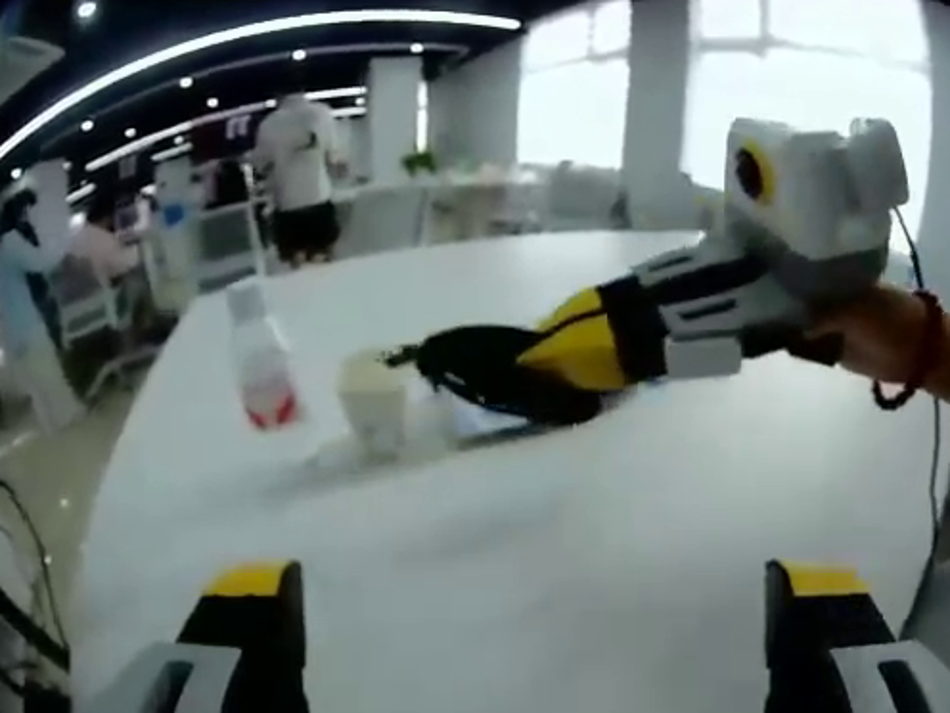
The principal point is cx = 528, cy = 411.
Question: Give the 3D coordinates of the capped bottle relative to the camera origin, in mm, with the axis convention x right, y down, z forward.
Answer: (-197, -30, 243)

Question: Tell me the coordinates of the paper cup in the camera's frame of reference, where the axes are x right, y down, z forward, in mm.
Answer: (-125, 6, 303)

